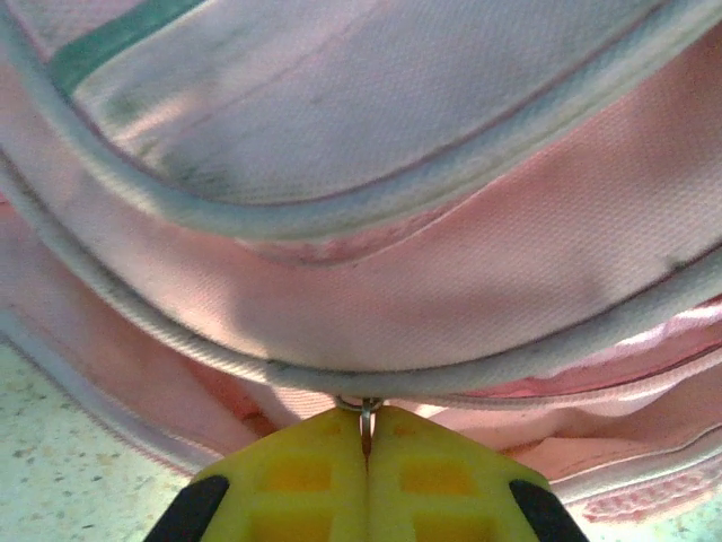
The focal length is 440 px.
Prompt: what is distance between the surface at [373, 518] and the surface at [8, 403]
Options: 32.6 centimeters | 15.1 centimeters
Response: 15.1 centimeters

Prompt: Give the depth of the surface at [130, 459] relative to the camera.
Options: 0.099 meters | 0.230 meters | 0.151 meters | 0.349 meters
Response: 0.151 meters

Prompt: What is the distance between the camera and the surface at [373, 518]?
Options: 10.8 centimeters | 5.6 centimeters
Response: 5.6 centimeters

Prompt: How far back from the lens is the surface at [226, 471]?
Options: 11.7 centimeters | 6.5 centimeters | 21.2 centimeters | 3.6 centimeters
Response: 6.5 centimeters

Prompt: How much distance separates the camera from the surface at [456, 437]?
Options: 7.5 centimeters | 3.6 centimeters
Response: 7.5 centimeters

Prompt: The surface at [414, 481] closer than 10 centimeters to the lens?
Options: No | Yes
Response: Yes

